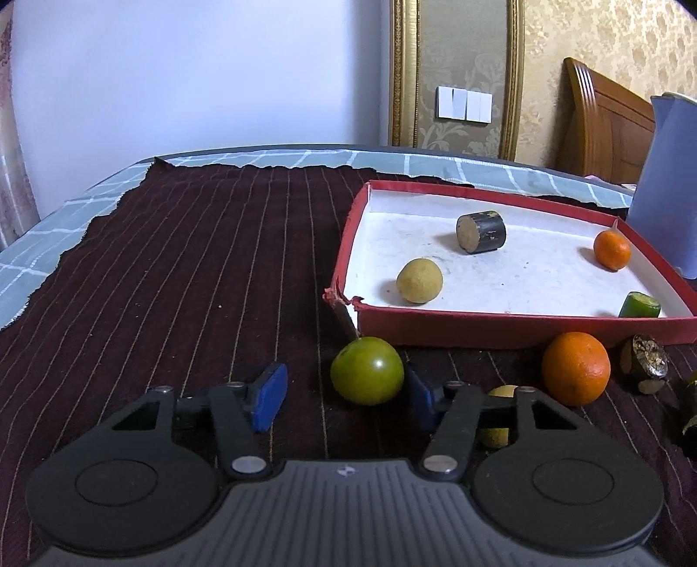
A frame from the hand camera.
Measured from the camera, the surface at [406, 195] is 31cm away.
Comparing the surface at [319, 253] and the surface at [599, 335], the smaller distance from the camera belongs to the surface at [599, 335].
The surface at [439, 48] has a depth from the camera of 66cm.
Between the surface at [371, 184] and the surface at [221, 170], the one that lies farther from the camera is the surface at [221, 170].
